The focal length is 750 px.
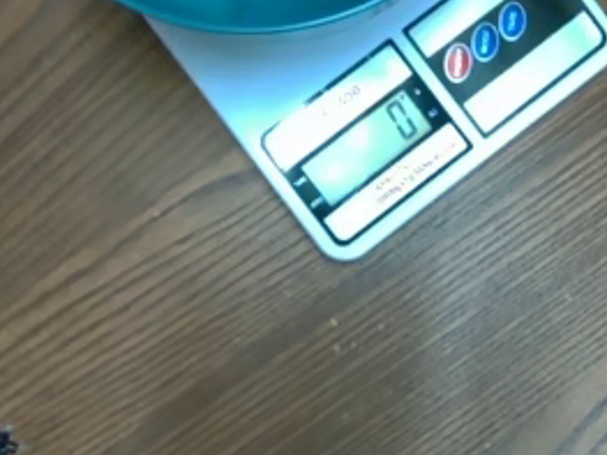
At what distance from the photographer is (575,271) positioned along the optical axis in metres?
0.307

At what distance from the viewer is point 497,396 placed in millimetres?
307

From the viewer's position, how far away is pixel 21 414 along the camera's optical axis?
1.065ft

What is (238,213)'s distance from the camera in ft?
1.053

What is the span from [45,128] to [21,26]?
47 millimetres

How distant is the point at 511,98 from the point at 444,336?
102 millimetres

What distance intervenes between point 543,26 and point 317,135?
4.06 inches

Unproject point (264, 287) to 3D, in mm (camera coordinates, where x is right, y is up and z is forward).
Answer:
(-16, -25, 318)

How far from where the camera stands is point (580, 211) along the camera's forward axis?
1.011ft

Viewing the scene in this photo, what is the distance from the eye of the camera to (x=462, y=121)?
0.299 meters

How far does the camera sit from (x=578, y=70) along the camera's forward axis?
297 millimetres

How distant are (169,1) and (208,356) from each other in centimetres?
14.3

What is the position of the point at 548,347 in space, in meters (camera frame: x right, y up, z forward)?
(0.101, -0.050, 0.307)

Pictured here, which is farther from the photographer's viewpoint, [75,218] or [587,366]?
[75,218]

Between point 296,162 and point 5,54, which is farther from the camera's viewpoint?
point 5,54

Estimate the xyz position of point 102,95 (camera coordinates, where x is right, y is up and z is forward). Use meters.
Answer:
(-0.086, 0.057, 0.329)

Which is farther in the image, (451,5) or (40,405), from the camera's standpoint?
(40,405)

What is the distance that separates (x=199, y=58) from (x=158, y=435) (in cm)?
15.4

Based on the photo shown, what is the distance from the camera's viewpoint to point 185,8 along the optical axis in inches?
10.80

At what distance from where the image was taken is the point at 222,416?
1.040 feet

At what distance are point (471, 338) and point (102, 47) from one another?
0.202m
